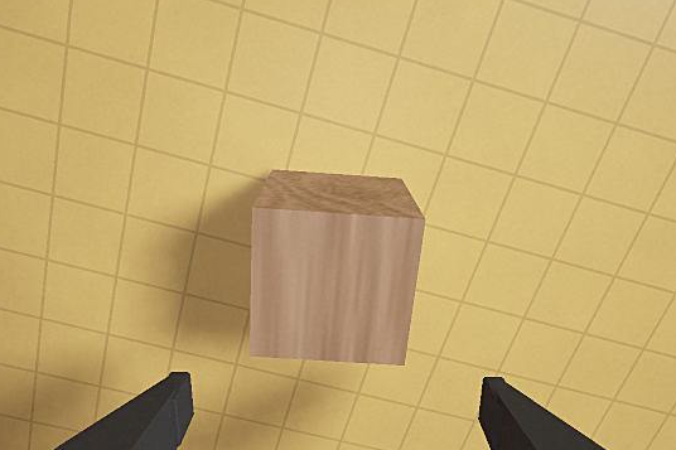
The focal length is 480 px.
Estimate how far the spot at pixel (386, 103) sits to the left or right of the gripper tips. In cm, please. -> Right 1.9 cm
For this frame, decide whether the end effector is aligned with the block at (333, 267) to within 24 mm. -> No
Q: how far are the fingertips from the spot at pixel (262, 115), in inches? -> 4.2 in
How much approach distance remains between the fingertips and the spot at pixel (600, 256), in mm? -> 56 mm
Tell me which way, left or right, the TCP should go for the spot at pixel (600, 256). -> Right
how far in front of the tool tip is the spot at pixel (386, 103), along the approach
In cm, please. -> 5.1 cm
